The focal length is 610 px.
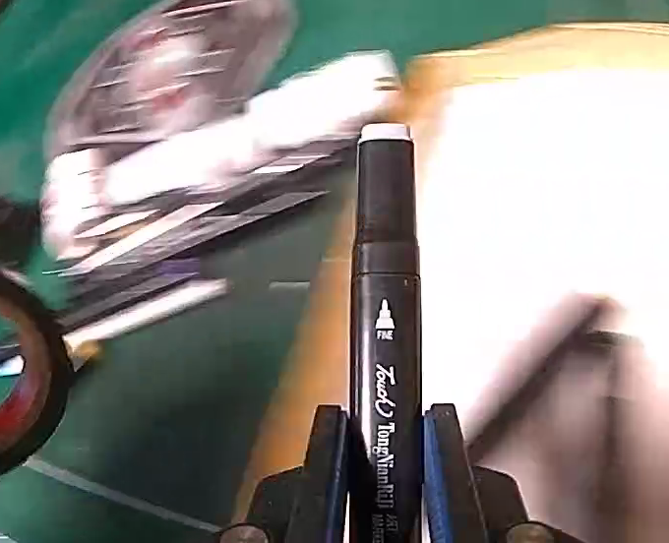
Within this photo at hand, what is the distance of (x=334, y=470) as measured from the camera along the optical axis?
101 mm

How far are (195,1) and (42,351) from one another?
0.353 metres

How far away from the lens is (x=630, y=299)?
19.4 centimetres

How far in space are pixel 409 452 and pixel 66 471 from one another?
20.7cm

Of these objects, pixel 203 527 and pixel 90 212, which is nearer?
pixel 203 527

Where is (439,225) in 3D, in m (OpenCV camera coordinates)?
(0.042, -0.018, 0.239)

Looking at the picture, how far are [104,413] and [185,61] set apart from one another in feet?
0.776

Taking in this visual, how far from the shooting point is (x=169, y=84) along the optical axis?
1.220ft

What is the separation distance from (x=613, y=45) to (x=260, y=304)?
7.13 inches

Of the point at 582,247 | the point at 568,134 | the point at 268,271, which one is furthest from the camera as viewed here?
the point at 268,271

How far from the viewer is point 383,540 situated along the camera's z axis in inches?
4.38

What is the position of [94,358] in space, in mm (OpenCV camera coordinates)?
(-119, 43, 281)

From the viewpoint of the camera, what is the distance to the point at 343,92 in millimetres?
262

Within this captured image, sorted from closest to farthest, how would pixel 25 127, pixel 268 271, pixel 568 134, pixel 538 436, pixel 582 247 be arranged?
pixel 538 436, pixel 582 247, pixel 568 134, pixel 268 271, pixel 25 127

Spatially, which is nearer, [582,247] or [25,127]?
[582,247]

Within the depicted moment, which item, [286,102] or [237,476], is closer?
[237,476]

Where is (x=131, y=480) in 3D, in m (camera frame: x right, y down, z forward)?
(-0.089, 0.090, 0.240)

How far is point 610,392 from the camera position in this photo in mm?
181

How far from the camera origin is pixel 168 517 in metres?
0.225

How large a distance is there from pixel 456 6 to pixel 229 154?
15.3 centimetres

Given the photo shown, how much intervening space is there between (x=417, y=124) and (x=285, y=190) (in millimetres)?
65

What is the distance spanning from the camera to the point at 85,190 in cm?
29.8

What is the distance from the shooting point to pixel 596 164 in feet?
0.731
